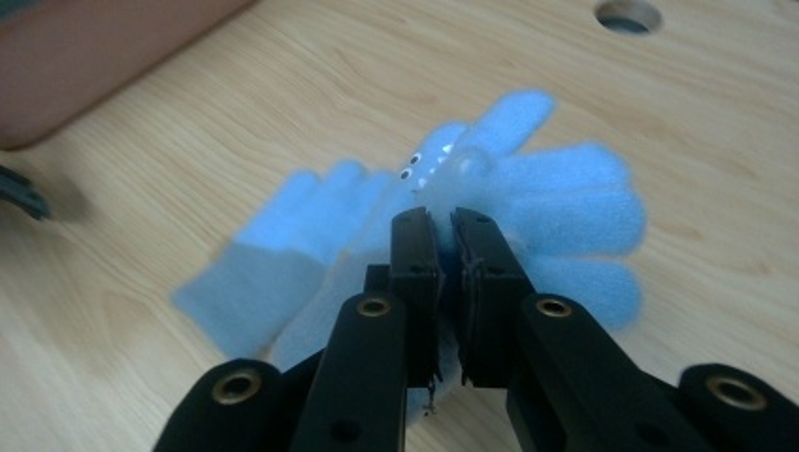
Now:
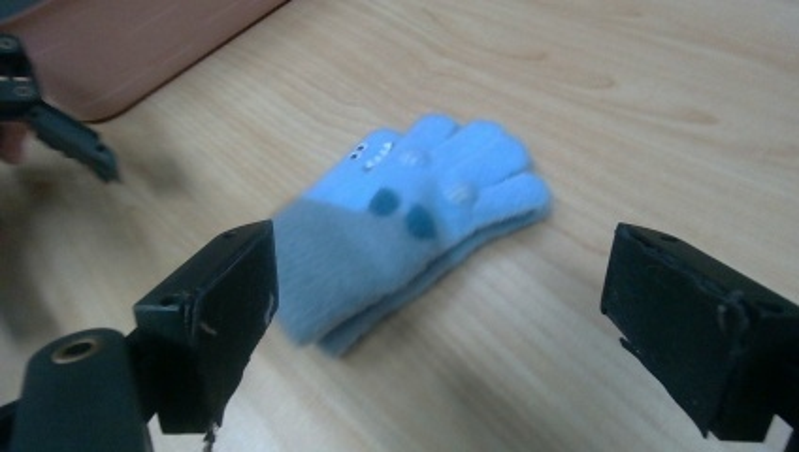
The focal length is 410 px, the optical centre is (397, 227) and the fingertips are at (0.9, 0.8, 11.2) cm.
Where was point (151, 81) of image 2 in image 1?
[72, 109]
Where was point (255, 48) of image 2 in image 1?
[177, 78]
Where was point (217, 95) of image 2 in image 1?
[140, 125]
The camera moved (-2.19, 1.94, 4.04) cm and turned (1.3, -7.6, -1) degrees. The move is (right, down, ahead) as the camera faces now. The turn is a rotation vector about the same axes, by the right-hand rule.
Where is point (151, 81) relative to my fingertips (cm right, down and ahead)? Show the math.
In image 1: (72, 109)
Lens distortion: small
With the camera's turn undone = (72, 109) rotated by (-1.3, 7.6, 1) degrees = (156, 124)
Disparity in y = 124 - 81 = 43 px
Pixels from centre = 124 - 227 = -103 px
Depth = (focal length * move down - pixels from centre * move ahead) / disparity = (410 * 1.94 - (-103) * 4.04) / 43 = (795.4 - (-416.12)) / 43 = 1211.52 / 43 = 28.2 cm
Right of the camera ≈ -17.1 cm
Down from the camera ≈ -10.1 cm
Offset = (right, down, depth) - fingertips = (-17.1, -10.1, 28.2) - (0.9, 0.8, 11.2) = (-18.0, -10.9, 17.0) cm
Would closing now pinch that exact spot? no
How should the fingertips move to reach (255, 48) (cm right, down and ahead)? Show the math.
In image 1: (177, 78)
Lens distortion: small
With the camera's turn undone = (177, 78) rotated by (-1.3, 7.6, 1) degrees = (246, 94)
Disparity in y = 94 - 48 = 46 px
Pixels from centre = 94 - 227 = -133 px
Depth = (focal length * move down - pixels from centre * move ahead) / disparity = (410 * 1.94 - (-133) * 4.04) / 46 = (795.4 - (-537.32)) / 46 = 1332.72 / 46 = 29.0 cm
Right of the camera = (x - centre x) * depth / focal length = (255 - 397) * 29.0 / 410 = -10.0 cm
Down from the camera = (y - centre y) * depth / focal length = (48 - 227) * 29.0 / 410 = -12.7 cm
Offset = (right, down, depth) - fingertips = (-10.0, -12.7, 29.0) - (0.9, 0.8, 11.2) = (-10.9, -13.5, 17.8) cm
Would closing now pinch that exact spot? no
